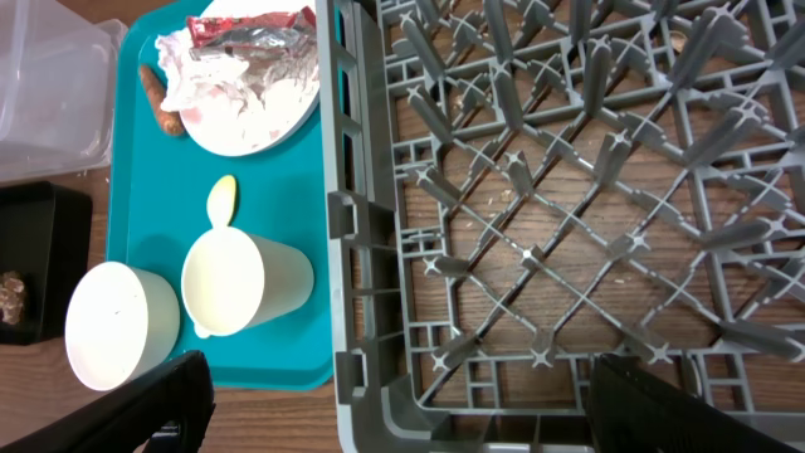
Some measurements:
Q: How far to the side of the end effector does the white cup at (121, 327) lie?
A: 28.8 cm to the left
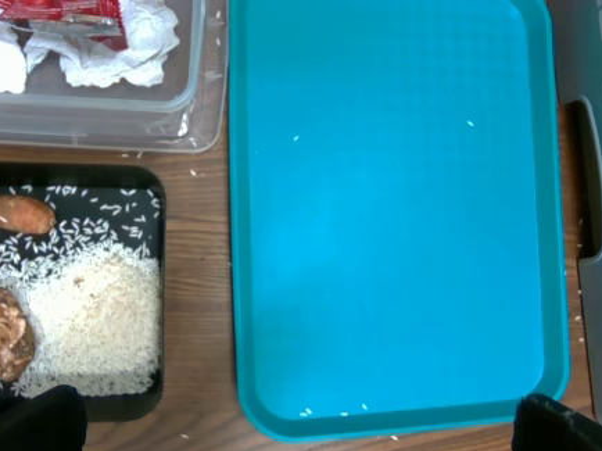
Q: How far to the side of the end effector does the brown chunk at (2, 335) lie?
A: 21.9 cm to the left
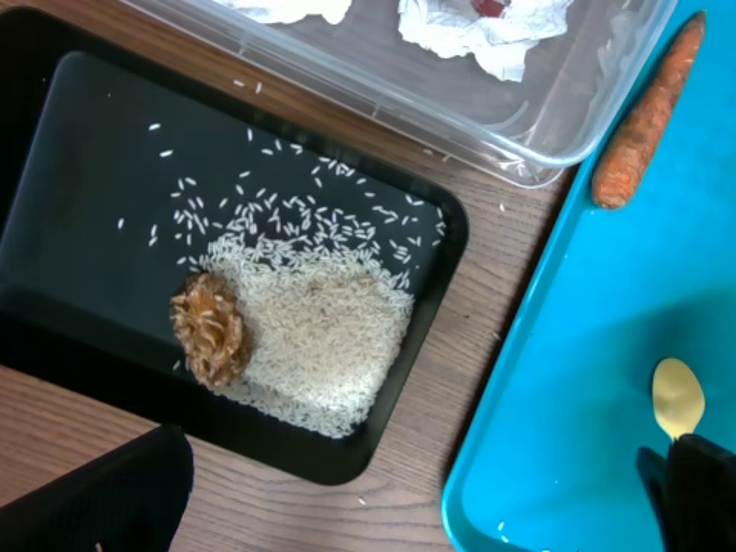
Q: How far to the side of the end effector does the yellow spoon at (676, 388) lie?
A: 16.4 cm to the right
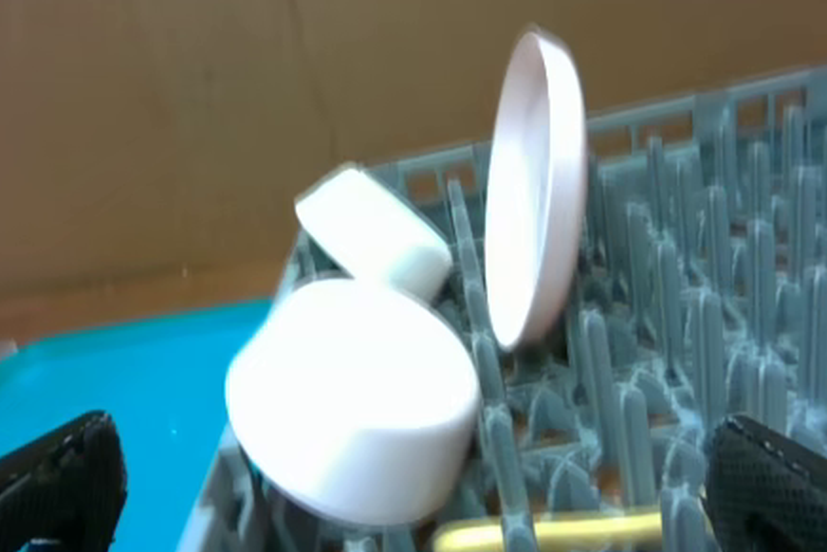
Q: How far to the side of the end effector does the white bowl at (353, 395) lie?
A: 2.4 cm to the left
